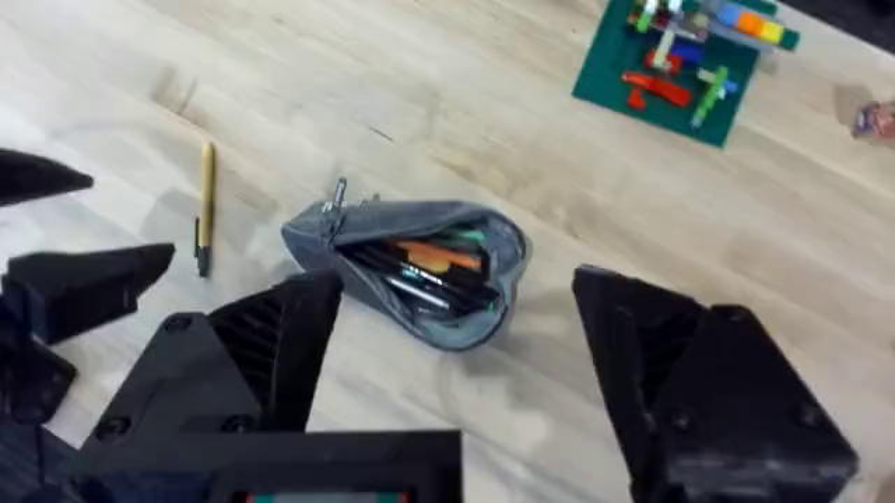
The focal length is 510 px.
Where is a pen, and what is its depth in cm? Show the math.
Pixel: (206, 203)
Endpoints: (201, 275), (209, 143)
Size in the image = √((209 - 201)² + (275 - 143)²) = 132 px
True size ≈ 14.3 cm
Distance = focal length × true size / size in the image = 510 × 14.3 / 132 = 55.2 cm
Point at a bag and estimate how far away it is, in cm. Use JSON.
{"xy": [413, 273], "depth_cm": 48.6}
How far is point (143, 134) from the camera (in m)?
0.563
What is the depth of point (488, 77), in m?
0.537
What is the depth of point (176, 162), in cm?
55.7
